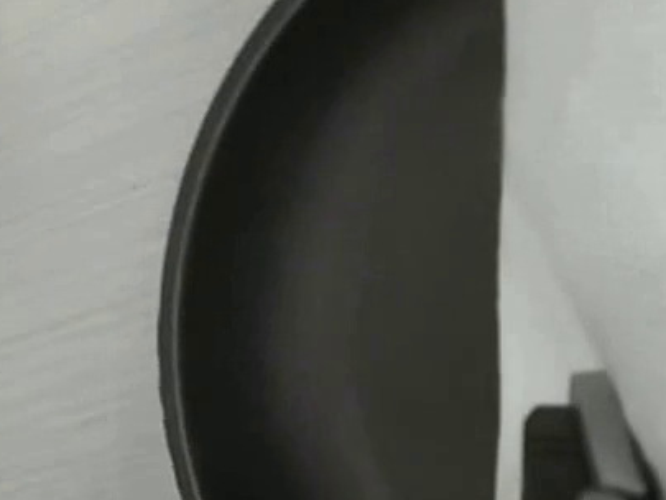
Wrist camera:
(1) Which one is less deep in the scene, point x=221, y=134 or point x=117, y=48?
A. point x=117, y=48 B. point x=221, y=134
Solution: B. point x=221, y=134
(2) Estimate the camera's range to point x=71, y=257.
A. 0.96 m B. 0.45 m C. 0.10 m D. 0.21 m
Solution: B. 0.45 m
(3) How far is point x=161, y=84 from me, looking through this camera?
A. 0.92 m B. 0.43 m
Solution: B. 0.43 m
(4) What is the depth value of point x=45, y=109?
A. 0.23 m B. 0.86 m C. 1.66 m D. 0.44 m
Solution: D. 0.44 m
